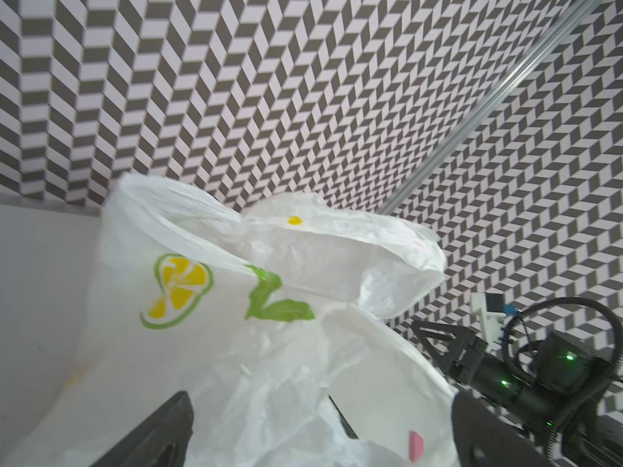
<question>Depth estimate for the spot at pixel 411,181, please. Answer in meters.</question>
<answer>roughly 0.850m</answer>
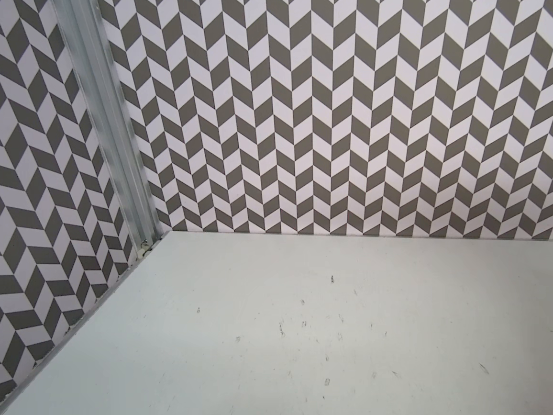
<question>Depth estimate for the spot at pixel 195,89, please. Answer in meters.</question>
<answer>roughly 0.462m</answer>
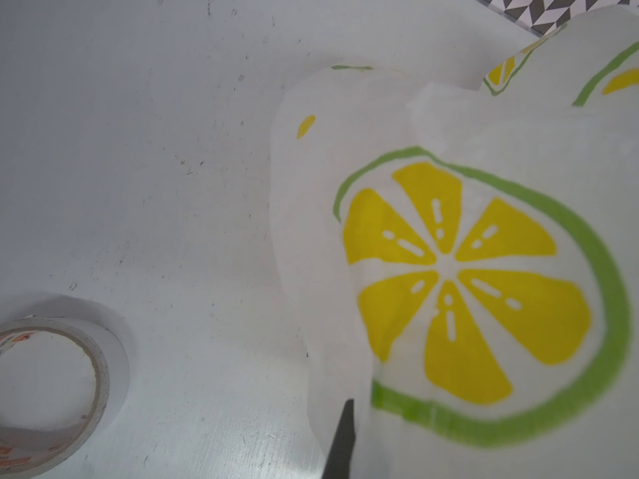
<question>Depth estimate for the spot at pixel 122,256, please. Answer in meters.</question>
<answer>roughly 0.232m</answer>
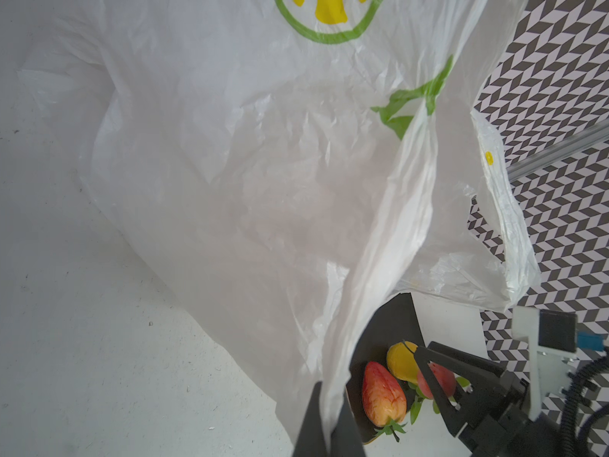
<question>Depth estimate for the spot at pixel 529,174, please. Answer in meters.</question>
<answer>roughly 0.735m</answer>
